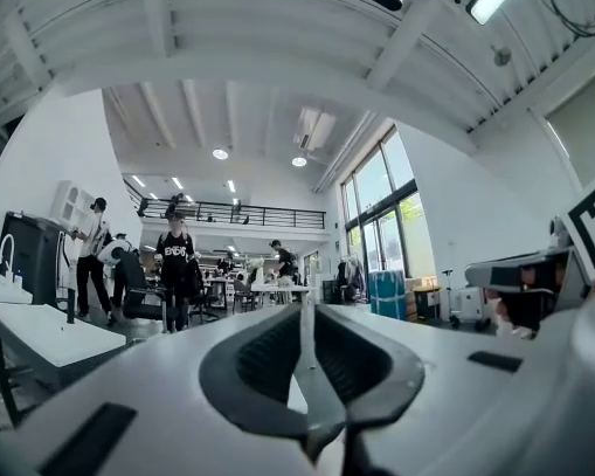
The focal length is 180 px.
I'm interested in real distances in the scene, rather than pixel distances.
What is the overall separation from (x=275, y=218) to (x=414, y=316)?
568.9cm

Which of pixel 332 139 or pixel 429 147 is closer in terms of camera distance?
pixel 429 147

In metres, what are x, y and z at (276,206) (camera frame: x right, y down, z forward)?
(-0.863, -1.275, 7.055)

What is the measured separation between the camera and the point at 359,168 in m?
5.680

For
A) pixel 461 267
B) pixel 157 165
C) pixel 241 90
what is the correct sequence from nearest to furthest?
pixel 461 267
pixel 241 90
pixel 157 165

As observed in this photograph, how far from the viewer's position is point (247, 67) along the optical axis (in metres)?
1.014

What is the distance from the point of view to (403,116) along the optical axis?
141.7 centimetres

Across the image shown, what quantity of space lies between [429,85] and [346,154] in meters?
4.394

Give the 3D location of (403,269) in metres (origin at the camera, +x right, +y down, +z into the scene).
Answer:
(2.446, 0.780, 3.707)

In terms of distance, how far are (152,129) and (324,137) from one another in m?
6.696

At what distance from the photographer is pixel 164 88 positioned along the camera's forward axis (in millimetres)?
3650

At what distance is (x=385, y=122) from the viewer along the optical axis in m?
3.797

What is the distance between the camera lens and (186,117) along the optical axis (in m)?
4.895

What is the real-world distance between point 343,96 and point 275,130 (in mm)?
5050

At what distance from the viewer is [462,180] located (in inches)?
81.41

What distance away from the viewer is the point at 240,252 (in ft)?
24.382

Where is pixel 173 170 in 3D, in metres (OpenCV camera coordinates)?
(-4.945, -2.558, 5.895)

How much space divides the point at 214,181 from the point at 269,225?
2.880m

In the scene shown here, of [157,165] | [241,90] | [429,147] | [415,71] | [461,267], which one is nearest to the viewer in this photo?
[415,71]

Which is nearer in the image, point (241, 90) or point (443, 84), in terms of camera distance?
point (443, 84)

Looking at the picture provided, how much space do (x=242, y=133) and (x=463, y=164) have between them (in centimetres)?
667.4

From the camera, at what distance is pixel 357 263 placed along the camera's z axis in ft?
17.471

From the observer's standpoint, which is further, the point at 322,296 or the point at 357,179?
the point at 322,296
